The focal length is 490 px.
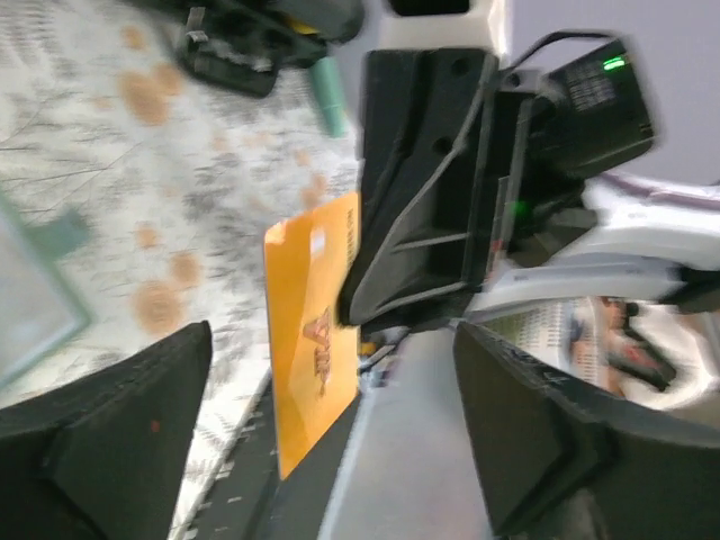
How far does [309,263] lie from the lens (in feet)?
0.481

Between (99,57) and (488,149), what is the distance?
30.4 centimetres

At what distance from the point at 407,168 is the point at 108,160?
24.5cm

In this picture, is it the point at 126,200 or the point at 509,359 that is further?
the point at 126,200

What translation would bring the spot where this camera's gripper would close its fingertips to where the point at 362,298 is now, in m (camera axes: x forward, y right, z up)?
(0.024, 0.009, 0.010)

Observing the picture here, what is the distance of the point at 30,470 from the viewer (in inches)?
2.38

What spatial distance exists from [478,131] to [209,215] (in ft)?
0.881

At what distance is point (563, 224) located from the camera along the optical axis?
1.063 ft

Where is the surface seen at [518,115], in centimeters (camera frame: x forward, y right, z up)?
(21.0, 6.8, 6.6)

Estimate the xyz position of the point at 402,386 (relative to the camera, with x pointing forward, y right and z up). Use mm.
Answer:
(608, 52, -146)

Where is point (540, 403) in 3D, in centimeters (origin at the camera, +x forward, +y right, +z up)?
(8.9, 3.3, -2.4)

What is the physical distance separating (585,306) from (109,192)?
91.5 centimetres

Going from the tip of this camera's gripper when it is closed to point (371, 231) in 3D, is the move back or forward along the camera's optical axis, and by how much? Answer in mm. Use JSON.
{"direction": "forward", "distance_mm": 30}

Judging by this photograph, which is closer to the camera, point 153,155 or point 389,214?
point 389,214

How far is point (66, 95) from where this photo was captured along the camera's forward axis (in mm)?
319

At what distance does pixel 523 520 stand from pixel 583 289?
41.4cm

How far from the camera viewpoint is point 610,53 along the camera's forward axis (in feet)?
0.764

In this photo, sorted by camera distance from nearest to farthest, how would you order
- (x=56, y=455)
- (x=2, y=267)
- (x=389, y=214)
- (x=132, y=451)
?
(x=56, y=455), (x=132, y=451), (x=389, y=214), (x=2, y=267)

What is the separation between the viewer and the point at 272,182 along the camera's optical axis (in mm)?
500

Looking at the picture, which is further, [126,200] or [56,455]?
[126,200]

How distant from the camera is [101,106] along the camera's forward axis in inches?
13.42

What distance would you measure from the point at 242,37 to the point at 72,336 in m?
0.339

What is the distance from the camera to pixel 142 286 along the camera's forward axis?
12.88 inches

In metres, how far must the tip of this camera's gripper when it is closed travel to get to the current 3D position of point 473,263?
0.097

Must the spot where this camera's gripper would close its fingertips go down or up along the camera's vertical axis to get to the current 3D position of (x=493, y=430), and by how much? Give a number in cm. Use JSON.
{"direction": "down", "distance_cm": 1.8}

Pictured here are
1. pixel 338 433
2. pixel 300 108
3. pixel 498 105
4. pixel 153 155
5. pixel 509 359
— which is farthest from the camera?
pixel 300 108

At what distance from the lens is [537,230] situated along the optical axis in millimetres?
320
